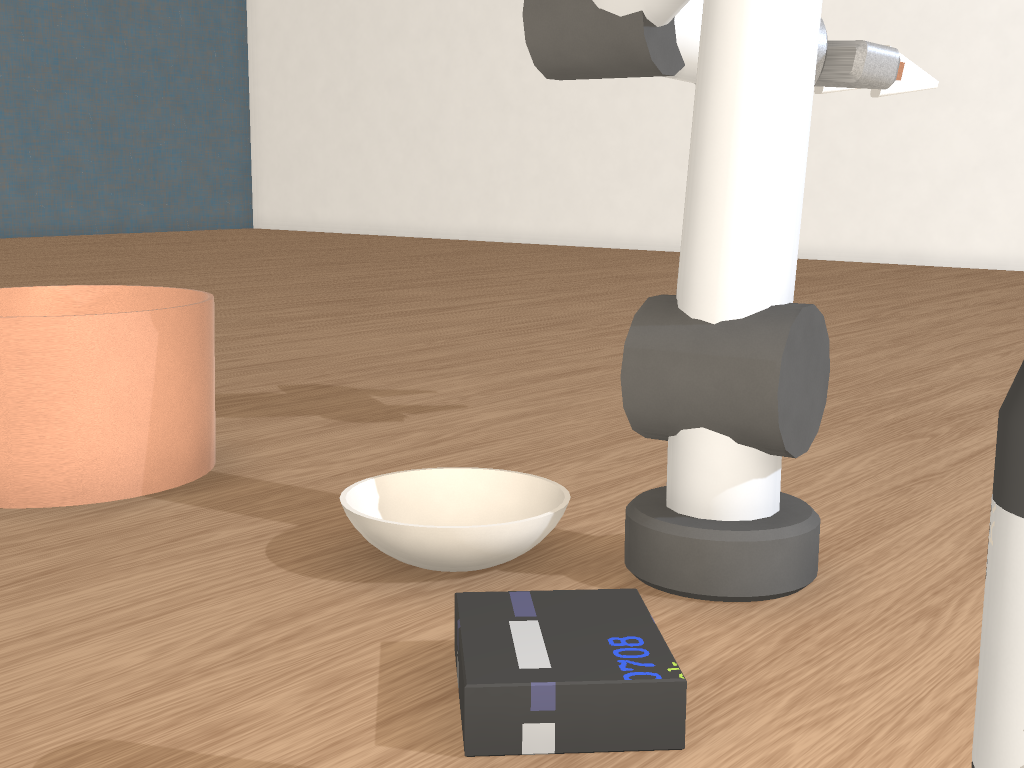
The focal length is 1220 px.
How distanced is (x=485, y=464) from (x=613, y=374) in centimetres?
39.9

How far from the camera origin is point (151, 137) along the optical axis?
12.409 feet

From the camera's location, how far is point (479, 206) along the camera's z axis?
3.46 metres

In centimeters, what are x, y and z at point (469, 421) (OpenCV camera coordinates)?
(-3.4, 3.0, 98.6)

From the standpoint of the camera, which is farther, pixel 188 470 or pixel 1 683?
pixel 188 470

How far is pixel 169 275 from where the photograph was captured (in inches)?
90.60

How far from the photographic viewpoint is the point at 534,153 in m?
3.31

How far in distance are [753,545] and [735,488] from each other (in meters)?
0.03

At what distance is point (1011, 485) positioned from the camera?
12.28 inches

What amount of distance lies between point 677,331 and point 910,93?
7.466ft

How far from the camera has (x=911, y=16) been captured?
8.566 ft

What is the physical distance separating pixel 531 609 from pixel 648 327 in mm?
166

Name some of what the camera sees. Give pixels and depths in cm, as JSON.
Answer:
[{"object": "bowl", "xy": [455, 507], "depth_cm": 68.6}]

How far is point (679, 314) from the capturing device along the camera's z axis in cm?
59.0

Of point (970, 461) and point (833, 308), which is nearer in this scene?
point (970, 461)

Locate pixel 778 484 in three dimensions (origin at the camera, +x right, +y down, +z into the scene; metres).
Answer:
(0.131, 0.050, 0.600)

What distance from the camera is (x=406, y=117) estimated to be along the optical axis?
3601mm

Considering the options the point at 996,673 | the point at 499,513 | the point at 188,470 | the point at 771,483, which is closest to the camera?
the point at 996,673
